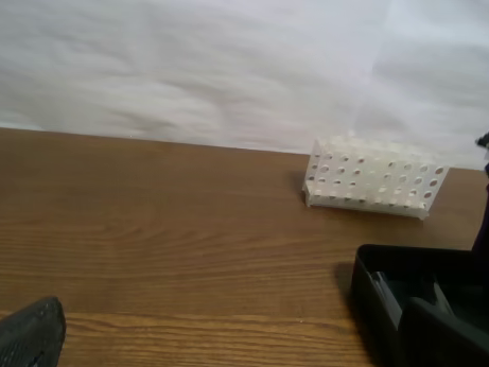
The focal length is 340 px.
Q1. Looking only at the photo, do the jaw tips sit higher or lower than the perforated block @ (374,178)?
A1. Lower

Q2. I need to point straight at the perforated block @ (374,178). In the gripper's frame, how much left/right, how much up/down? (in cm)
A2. 19.2 cm to the right, then 12.1 cm down

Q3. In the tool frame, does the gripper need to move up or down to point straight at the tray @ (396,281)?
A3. Down

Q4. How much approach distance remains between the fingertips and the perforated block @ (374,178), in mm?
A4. 371 mm

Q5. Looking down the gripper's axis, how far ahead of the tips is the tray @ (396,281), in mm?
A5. 222 mm

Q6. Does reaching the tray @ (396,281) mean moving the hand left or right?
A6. Right

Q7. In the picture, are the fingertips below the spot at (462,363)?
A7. No

